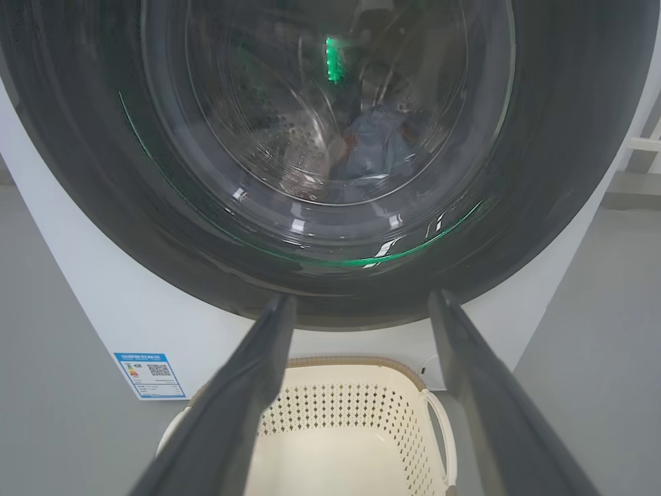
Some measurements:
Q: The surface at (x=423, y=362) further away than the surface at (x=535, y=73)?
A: Yes
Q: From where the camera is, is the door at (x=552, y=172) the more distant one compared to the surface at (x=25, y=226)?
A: No
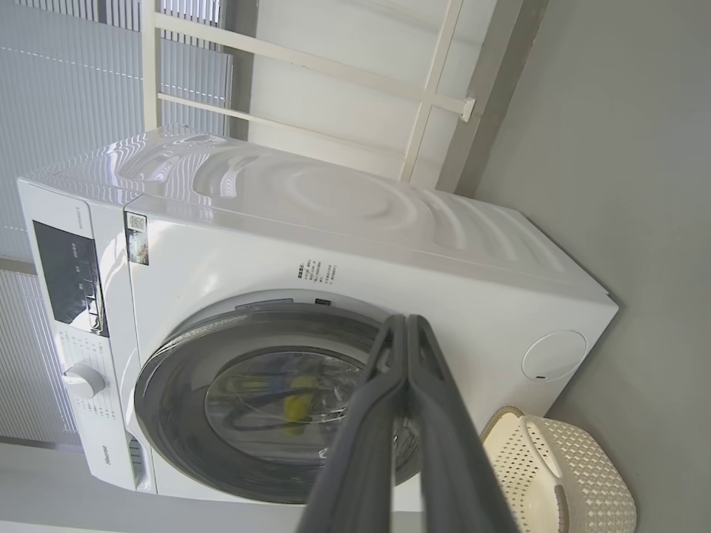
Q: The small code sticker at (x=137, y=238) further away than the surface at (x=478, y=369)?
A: No
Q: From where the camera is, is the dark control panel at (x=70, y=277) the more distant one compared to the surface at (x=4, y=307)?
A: No
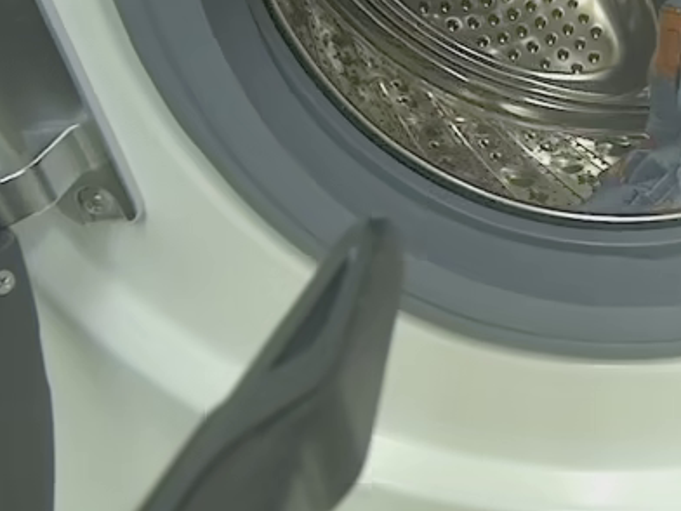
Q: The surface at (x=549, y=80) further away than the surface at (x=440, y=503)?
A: Yes
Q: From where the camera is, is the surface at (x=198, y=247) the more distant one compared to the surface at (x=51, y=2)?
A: Yes
